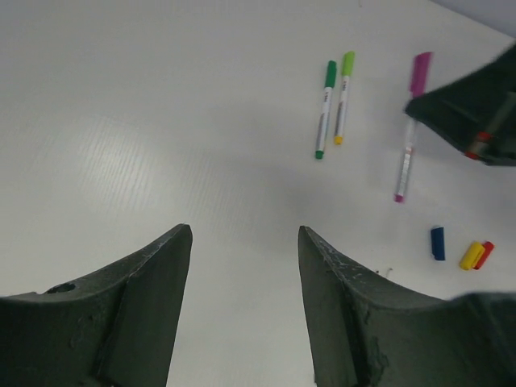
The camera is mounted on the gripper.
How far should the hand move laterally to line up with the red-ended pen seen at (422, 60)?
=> Right: 14.7 centimeters.
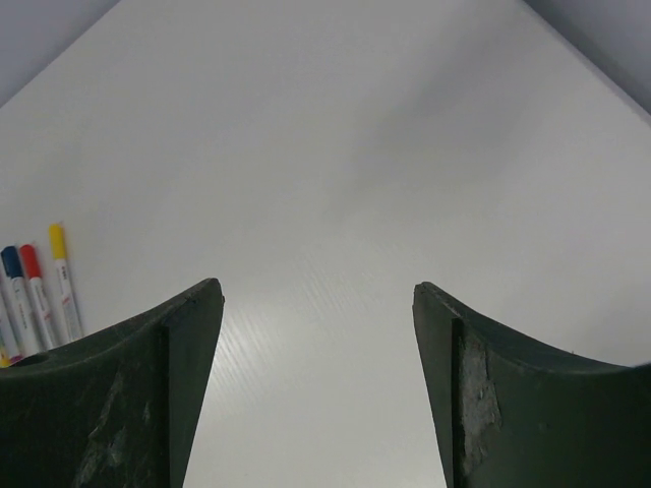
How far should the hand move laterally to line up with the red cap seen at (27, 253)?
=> Left: 33.6 centimeters.
